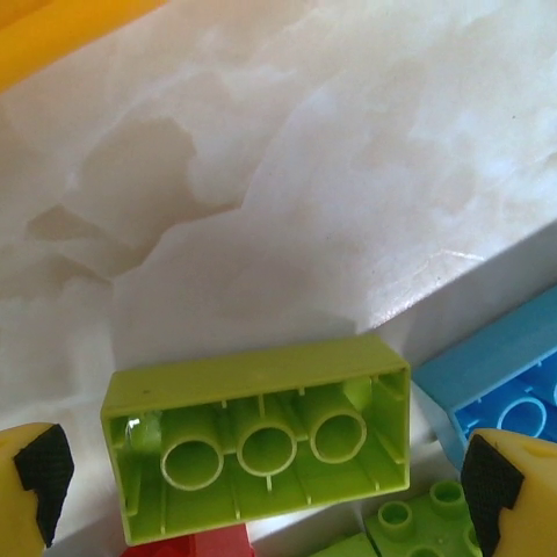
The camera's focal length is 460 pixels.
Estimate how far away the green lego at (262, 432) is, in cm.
10.2
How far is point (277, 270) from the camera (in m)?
0.110
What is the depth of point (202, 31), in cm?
9.5
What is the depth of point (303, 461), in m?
0.107
